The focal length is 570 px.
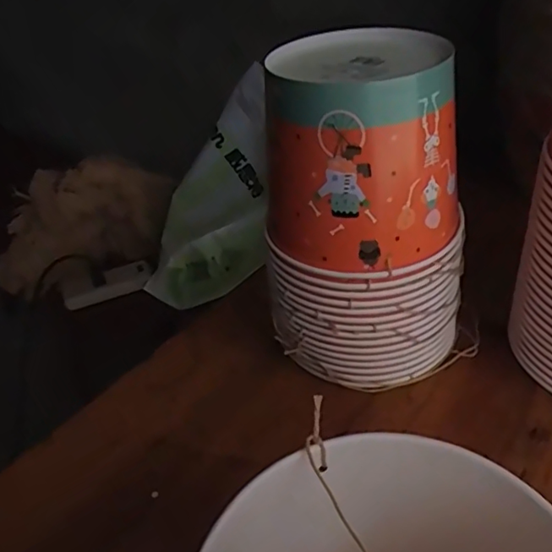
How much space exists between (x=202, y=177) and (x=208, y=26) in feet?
1.819

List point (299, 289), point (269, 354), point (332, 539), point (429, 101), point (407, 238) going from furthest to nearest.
point (269, 354)
point (299, 289)
point (407, 238)
point (429, 101)
point (332, 539)

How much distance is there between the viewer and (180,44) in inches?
49.04

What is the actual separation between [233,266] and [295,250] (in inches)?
18.51

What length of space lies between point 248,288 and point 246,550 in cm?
33.3

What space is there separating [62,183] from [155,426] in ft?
1.884

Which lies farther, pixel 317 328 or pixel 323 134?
pixel 317 328

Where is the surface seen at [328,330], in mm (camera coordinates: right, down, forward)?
(41, 43, 447)

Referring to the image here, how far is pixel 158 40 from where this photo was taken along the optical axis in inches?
46.05

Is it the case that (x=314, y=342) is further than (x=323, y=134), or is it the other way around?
(x=314, y=342)

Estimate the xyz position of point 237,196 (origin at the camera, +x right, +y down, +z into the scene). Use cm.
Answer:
(-5.9, -12.3, 88.4)

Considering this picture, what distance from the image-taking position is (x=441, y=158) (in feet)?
1.256

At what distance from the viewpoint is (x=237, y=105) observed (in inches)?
33.12

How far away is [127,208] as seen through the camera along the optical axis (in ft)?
3.255

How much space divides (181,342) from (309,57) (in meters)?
0.290

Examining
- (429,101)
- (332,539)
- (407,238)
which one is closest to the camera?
(332,539)

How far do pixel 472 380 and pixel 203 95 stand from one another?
119.9cm

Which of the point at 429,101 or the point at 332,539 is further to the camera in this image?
the point at 429,101

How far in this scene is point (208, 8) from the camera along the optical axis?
116.4 cm

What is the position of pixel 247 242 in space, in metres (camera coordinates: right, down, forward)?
(-0.044, -0.052, 0.875)

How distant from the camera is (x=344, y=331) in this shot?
442mm

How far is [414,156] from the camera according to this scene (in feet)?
1.212

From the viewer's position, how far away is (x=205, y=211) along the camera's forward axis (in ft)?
2.954
